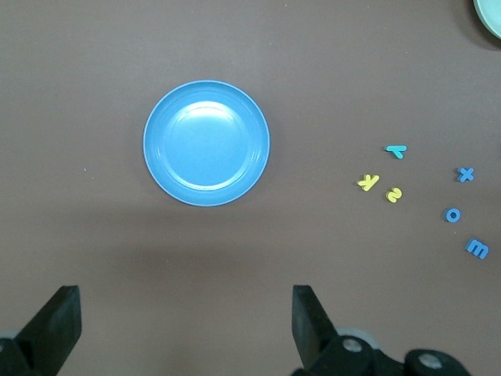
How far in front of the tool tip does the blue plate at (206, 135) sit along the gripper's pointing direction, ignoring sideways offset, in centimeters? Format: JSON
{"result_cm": 42.0}
